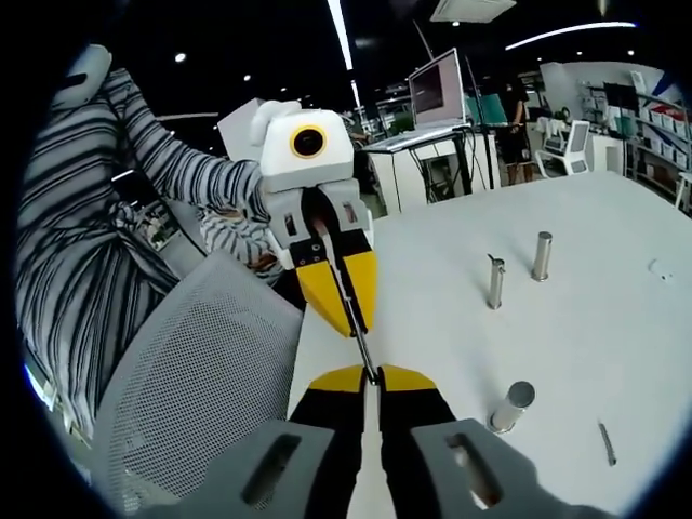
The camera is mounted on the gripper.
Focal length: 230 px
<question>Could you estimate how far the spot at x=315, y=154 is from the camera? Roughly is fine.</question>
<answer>It's roughly 159 millimetres from the lens.</answer>
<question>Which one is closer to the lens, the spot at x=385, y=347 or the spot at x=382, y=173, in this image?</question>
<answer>The spot at x=385, y=347.</answer>
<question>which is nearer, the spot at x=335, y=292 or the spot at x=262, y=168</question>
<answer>The spot at x=335, y=292 is nearer.</answer>
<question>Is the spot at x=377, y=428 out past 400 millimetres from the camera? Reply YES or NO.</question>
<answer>NO</answer>
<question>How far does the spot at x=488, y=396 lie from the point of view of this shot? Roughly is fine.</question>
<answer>Maybe 155 millimetres.</answer>
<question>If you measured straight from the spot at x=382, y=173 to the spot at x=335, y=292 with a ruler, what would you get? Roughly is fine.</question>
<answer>My estimate is 2012 millimetres.</answer>
